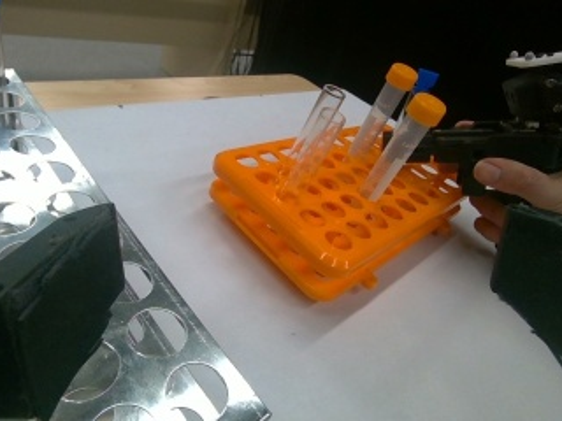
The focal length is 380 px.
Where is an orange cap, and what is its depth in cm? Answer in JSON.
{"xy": [425, 109], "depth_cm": 22.7}
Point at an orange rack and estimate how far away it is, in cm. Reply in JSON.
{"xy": [327, 234], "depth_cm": 23.8}
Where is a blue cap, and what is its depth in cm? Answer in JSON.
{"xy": [425, 74], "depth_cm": 29.8}
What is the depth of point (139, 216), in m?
0.27
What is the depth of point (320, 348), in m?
0.23
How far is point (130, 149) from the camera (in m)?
0.33
